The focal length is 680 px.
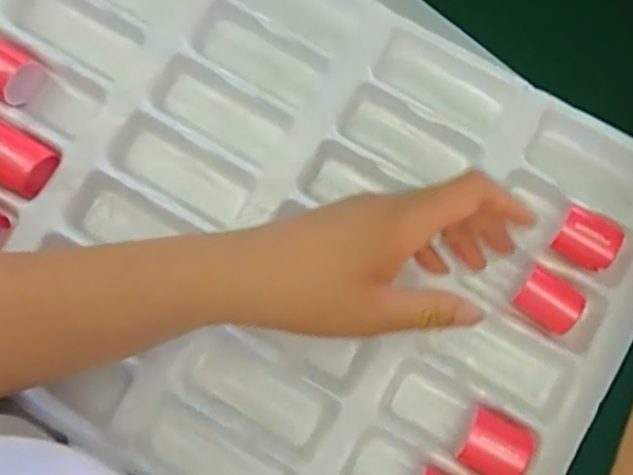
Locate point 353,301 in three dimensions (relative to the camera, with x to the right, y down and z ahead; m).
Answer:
(0.019, 0.029, 0.322)

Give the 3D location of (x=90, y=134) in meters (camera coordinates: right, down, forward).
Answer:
(-0.136, -0.064, 0.430)

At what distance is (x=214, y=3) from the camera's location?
436 mm

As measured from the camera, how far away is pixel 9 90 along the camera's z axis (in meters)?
0.439

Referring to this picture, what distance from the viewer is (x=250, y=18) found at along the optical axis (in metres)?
0.437

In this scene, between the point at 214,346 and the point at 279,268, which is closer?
the point at 279,268

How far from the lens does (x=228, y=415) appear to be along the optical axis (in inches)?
16.05

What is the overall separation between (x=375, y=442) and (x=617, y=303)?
0.167 m

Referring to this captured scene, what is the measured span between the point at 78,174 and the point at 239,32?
0.132 meters

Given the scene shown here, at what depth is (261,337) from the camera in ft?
1.343

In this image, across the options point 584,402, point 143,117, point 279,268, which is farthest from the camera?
point 143,117

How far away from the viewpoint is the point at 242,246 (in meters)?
0.328

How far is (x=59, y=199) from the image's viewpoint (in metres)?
0.428

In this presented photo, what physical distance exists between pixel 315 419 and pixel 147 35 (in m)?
0.262

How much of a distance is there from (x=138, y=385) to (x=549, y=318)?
0.785 feet

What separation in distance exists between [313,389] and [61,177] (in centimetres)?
19.7

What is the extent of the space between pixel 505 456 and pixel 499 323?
0.074 meters

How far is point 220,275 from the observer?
1.064ft

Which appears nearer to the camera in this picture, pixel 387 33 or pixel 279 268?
pixel 279 268

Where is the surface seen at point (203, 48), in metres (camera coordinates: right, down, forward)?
(-0.069, -0.120, 0.434)

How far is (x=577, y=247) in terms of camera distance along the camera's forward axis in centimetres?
38.8

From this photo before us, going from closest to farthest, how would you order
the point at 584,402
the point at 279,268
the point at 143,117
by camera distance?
the point at 279,268 → the point at 584,402 → the point at 143,117

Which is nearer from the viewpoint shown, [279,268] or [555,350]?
[279,268]
